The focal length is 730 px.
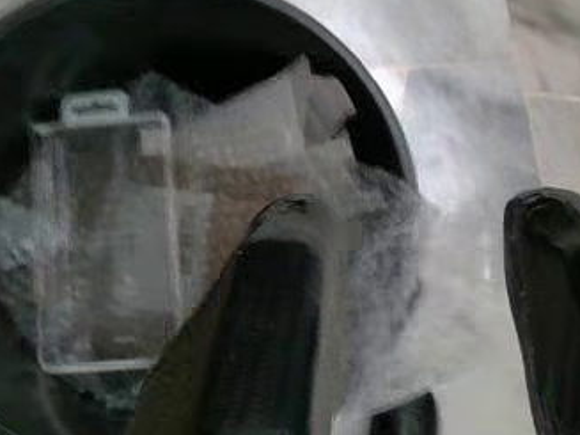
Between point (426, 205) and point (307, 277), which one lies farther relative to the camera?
point (426, 205)

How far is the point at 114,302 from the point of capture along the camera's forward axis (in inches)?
19.41

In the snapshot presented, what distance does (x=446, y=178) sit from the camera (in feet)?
2.48

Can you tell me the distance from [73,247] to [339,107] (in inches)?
7.81

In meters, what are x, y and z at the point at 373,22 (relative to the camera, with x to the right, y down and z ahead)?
(0.091, -0.213, 0.767)

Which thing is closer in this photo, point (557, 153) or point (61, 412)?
point (61, 412)

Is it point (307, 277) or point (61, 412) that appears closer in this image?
point (307, 277)

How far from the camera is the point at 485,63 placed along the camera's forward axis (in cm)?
78.8

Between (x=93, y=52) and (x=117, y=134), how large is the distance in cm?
6.0

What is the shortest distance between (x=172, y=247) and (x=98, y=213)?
5.9cm

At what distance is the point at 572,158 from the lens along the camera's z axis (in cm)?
79.6

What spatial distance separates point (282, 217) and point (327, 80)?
1.319 ft

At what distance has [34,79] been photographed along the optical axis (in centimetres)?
49.3

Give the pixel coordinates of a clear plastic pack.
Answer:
[105, 238]

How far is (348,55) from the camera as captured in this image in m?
0.47

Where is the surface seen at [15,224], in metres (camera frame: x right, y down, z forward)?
(-0.179, 0.003, 0.500)

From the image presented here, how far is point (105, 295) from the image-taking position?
493mm

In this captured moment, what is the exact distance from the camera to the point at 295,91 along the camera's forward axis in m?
0.48
